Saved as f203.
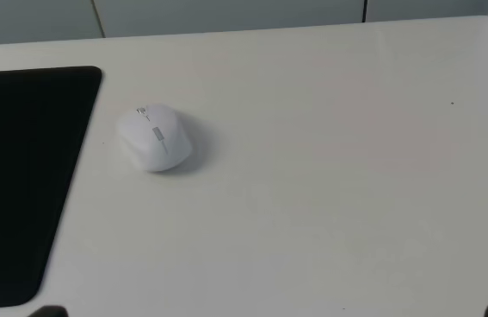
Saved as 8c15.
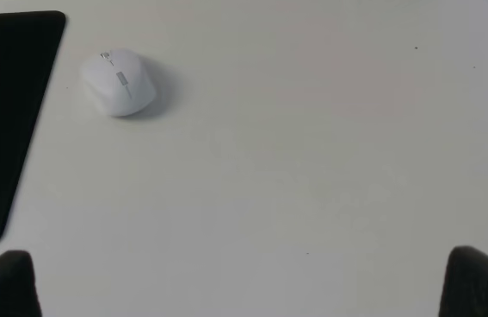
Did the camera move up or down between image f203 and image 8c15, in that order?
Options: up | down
down
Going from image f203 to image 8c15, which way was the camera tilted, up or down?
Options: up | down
down
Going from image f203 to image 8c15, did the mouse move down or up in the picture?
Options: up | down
up
